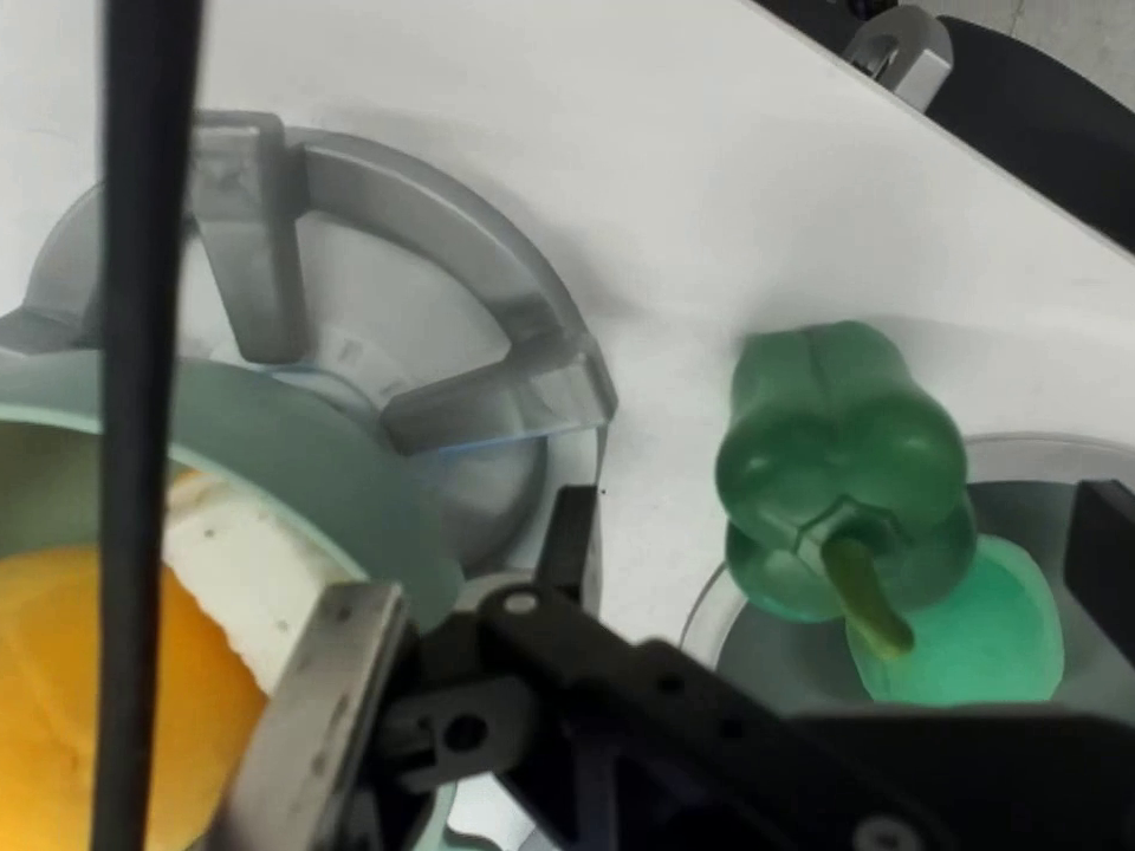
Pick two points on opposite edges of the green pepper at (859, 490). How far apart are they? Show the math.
Real span ~ 4.1 cm
Endpoints: (726, 508), (965, 477)
Span in the image = sqrt((965 - 726)**2 + (508 - 477)**2) = 241 px
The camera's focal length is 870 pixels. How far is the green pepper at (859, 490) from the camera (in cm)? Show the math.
Depth = focal length * real span / span in the image = 870 * 4.1 / 241 = 14.8 cm
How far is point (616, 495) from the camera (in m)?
0.212
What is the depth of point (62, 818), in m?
0.141
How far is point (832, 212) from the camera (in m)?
0.177
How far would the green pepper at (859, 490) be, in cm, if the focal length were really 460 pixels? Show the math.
Depth = focal length * real span / span in the image = 460 * 4.1 / 241 = 7.8 cm
